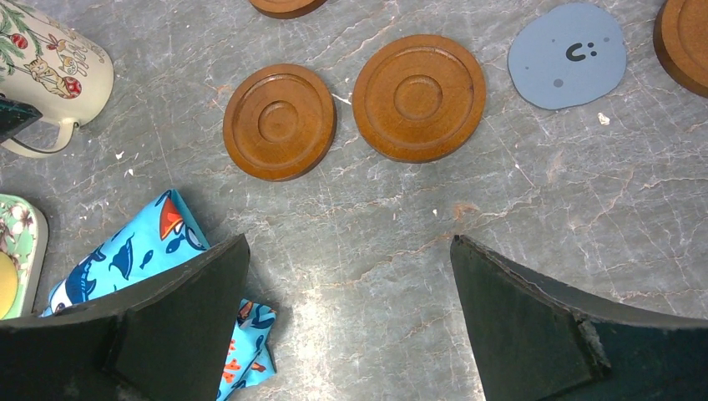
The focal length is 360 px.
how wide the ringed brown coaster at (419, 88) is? 108 millimetres
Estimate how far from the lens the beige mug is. 339 millimetres
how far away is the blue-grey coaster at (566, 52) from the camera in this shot 282 millimetres
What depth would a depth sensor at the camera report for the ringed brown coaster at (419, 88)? 303 millimetres
